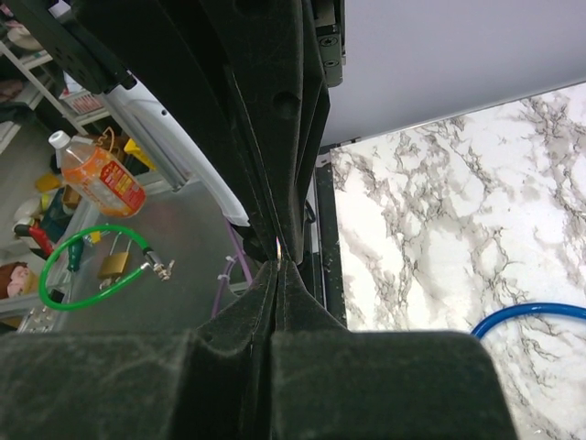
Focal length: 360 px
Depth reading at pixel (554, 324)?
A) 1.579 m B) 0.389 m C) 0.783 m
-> B
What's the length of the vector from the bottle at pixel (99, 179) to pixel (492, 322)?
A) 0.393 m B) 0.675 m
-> B
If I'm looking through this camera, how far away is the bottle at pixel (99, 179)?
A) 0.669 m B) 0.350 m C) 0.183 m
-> A
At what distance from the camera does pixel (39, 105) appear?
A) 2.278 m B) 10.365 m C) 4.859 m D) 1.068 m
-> A
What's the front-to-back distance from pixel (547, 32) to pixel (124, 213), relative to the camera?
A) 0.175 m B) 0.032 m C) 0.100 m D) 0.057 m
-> A
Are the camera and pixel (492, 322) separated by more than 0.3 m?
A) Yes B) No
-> A
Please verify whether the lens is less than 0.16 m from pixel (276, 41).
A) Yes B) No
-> A
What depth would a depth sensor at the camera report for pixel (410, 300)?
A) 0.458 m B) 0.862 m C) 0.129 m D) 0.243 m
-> A
